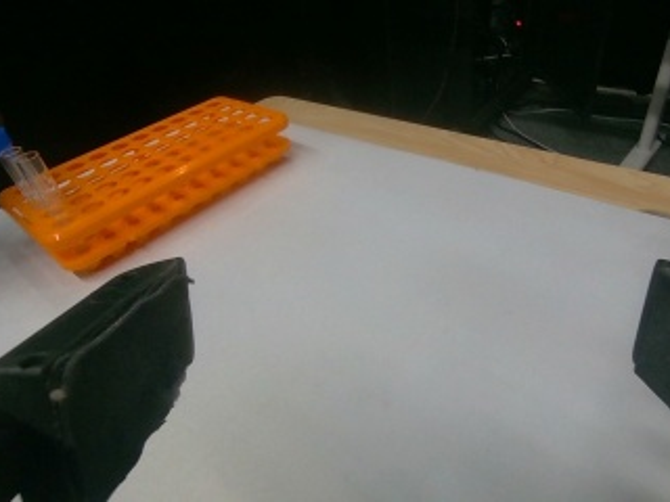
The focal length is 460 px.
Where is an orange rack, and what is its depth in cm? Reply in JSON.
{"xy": [132, 185], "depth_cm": 37.7}
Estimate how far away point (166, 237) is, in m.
0.39
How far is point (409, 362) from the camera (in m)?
0.27
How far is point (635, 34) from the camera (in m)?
1.73
